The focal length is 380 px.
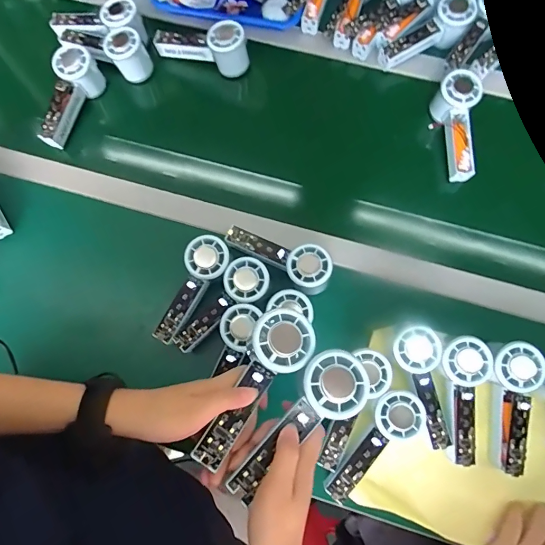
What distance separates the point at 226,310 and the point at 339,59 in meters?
0.464

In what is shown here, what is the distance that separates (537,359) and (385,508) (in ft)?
0.828

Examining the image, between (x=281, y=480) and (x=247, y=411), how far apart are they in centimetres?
6.2

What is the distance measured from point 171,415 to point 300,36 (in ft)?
2.024

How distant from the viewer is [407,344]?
46.4 cm

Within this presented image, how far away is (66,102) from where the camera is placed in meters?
0.584

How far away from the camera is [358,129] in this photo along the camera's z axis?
874mm

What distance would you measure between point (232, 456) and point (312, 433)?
75mm

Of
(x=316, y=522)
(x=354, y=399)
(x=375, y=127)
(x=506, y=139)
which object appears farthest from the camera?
(x=316, y=522)

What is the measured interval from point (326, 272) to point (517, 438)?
297mm

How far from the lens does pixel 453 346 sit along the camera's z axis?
0.458 metres

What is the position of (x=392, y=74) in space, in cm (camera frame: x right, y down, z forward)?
(19.9, -32.7, 63.1)

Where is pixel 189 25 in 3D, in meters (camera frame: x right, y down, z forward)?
(-0.143, -0.426, 0.657)

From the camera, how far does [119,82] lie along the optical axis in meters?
0.623

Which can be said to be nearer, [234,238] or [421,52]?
[234,238]

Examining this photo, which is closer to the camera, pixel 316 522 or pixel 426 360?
pixel 426 360

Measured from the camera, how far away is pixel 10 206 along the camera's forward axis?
0.577 m

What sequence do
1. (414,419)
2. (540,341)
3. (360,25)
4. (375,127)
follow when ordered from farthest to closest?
(375,127), (360,25), (540,341), (414,419)

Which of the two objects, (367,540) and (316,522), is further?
(316,522)

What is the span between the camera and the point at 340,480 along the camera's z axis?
44.8 centimetres

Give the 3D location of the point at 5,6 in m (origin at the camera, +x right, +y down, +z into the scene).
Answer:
(-0.566, -0.563, 0.808)

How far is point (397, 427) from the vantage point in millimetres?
440

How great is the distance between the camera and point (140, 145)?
1.016 metres
